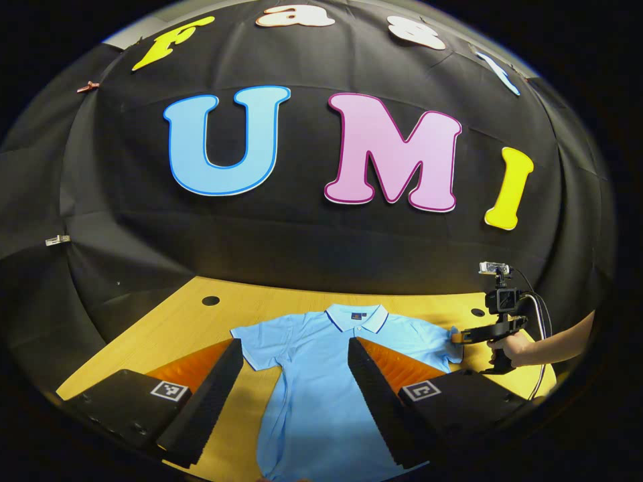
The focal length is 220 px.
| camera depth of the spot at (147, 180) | 0.43 m |
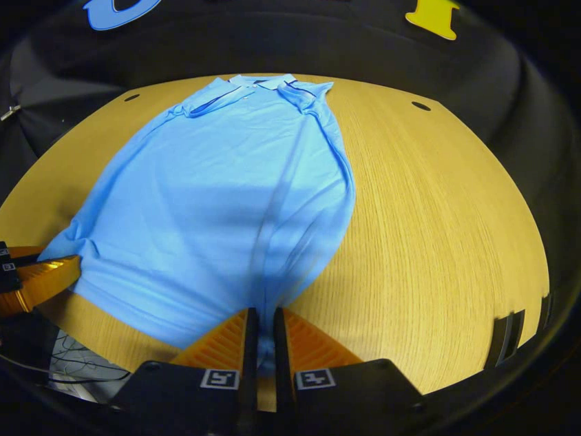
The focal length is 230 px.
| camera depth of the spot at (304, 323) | 0.12 m |
